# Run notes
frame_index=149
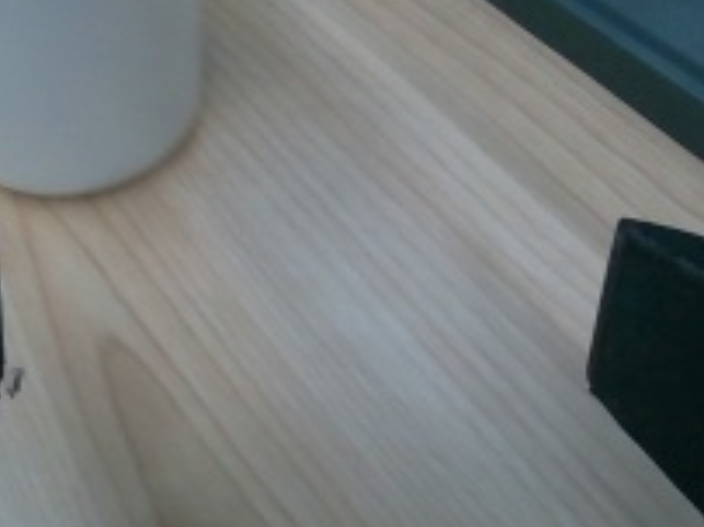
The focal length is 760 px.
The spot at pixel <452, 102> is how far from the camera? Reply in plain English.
I'd say 20.0 cm.
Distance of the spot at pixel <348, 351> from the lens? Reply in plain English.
Roughly 15.7 cm.
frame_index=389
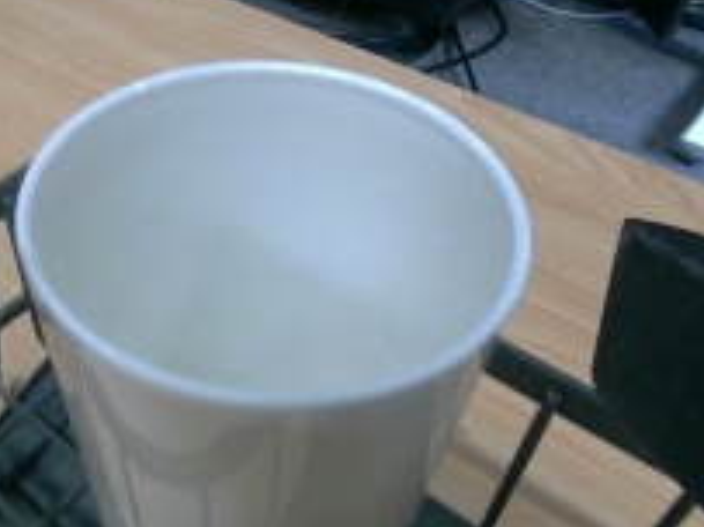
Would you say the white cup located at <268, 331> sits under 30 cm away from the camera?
yes
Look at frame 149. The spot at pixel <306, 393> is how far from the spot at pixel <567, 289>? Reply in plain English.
I get 6.1 cm.
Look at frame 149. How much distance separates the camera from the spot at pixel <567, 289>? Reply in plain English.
Around 17.1 cm.
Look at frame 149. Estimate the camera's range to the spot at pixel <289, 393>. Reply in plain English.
The camera is 15.0 cm from the spot at pixel <289, 393>.
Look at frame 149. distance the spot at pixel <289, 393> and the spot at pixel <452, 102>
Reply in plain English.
Straight line: 9.2 cm.
